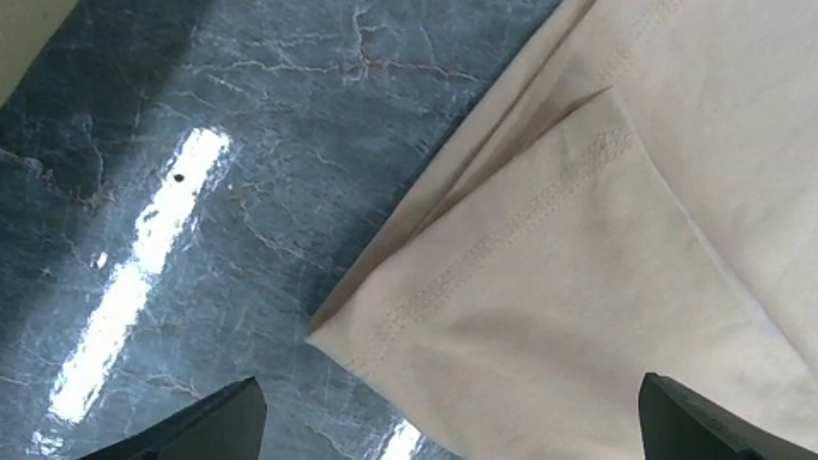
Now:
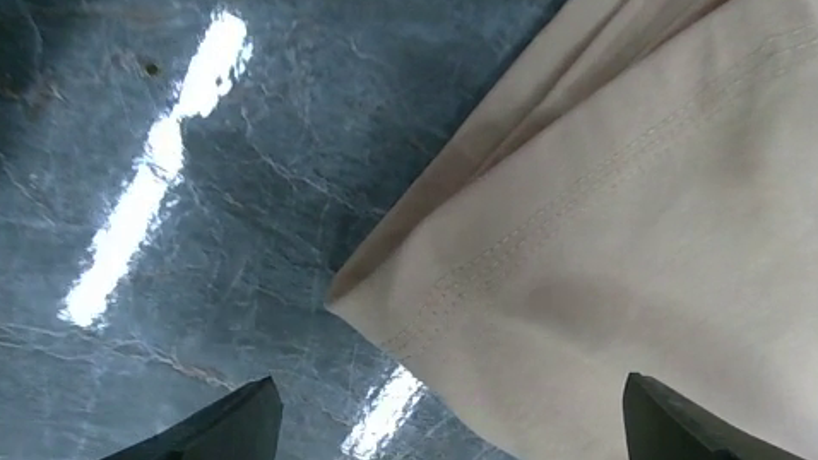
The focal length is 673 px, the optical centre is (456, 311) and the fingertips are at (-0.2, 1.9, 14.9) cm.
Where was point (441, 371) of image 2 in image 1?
[393, 384]
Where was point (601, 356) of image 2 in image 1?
[513, 368]
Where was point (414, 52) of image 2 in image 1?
[361, 157]
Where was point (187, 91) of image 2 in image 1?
[203, 192]
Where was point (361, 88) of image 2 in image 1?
[325, 183]
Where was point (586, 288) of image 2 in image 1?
[497, 317]
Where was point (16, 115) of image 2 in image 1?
[82, 213]
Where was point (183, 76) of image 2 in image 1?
[200, 181]
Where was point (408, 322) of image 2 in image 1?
[364, 346]
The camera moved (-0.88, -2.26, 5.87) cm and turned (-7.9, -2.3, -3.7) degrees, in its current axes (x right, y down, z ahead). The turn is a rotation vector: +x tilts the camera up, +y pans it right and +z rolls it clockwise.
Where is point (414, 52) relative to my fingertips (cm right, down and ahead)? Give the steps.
In image 1: (361, 157)
Lens distortion: small, but the point shifts too little to triangulate reliably
Depth by eye ≈ 15.0 cm
Right of the camera = (x − centre x) × depth ÷ focal length = (414 − 456) × 15.0 ÷ 673 = -0.9 cm
Down from the camera = (y − centre y) × depth ÷ focal length = (52 − 311) × 15.0 ÷ 673 = -5.8 cm
Offset = (right, down, depth) − fingertips = (-0.9, -5.8, 15.0) − (-0.2, 1.9, 14.9) = (-0.7, -7.7, 0.1) cm
Would closing now pinch that exact spot? no
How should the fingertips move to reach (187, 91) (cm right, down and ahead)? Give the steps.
In image 1: (203, 192)
Lens distortion: small
Without the rotation = (203, 192) rotated by (7.9, 2.3, 3.7) degrees = (236, 80)
Shift in x = 236 − 187 = 49 px
Pixels from centre = 236 − 456 = -220 px
Depth = (focal length × move right − pixels from centre × move ahead) ÷ shift = (673 × (-0.88) − (-220) × 5.87) ÷ 49 = (-592.24 − (-1291.4)) ÷ 49 = 699.16 ÷ 49 = 14.3 cm
Right of the camera = (x − centre x) × depth ÷ focal length = (187 − 456) × 14.3 ÷ 673 = -5.7 cm
Down from the camera = (y − centre y) × depth ÷ focal length = (91 − 311) × 14.3 ÷ 673 = -4.7 cm
Offset = (right, down, depth) − fingertips = (-5.7, -4.7, 14.3) − (-0.2, 1.9, 14.9) = (-5.5, -6.6, -0.6) cm
Would closing now pinch that exact spot? no
